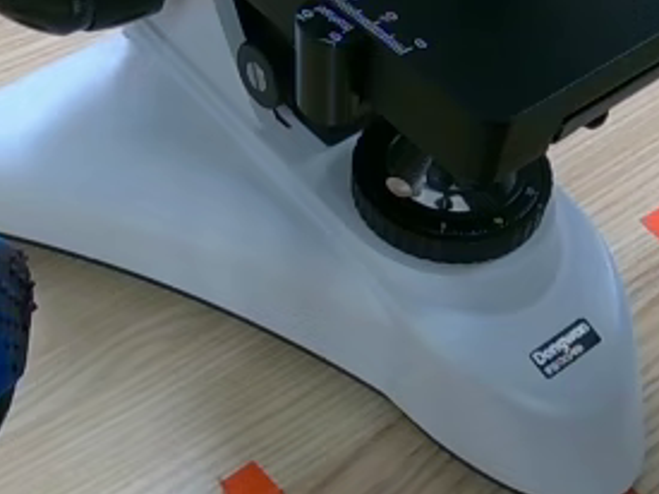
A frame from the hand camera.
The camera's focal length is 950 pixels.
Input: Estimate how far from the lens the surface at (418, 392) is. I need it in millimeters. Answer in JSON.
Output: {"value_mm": 304}
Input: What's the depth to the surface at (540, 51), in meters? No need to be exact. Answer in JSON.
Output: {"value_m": 0.19}
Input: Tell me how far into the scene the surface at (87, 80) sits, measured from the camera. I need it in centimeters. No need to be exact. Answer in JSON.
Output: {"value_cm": 36}
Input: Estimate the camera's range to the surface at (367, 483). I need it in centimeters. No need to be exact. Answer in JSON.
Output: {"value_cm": 32}
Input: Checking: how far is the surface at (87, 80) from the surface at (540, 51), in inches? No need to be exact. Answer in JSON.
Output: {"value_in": 9}
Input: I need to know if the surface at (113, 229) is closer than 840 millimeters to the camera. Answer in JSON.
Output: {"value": true}
